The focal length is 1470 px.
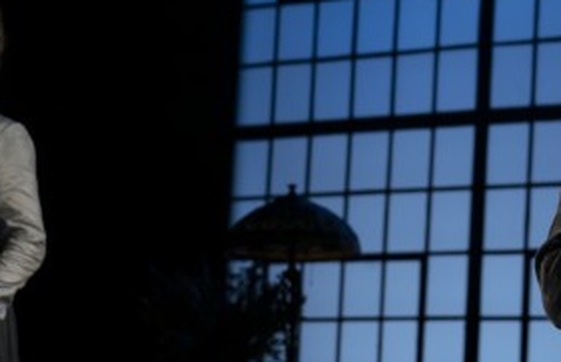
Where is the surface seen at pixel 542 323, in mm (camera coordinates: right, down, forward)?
(1281, 693, 7104)

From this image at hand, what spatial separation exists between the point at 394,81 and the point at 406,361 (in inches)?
59.1

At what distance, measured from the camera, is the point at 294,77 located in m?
8.12

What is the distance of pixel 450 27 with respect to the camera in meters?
7.70

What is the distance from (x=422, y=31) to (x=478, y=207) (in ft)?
3.43

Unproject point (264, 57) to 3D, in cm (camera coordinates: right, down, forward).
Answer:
(-9, -68, 822)

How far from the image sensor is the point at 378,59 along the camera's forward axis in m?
7.91

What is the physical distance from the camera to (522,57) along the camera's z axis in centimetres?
742

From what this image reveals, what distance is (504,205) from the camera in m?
7.29

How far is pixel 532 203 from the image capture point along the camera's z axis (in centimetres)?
721

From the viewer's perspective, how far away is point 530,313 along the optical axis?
23.3 ft

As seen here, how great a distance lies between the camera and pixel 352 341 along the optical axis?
7.64 m

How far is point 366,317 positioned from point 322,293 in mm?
305

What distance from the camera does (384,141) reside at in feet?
25.5

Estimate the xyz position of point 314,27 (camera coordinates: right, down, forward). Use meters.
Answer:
(0.19, -0.84, 8.14)
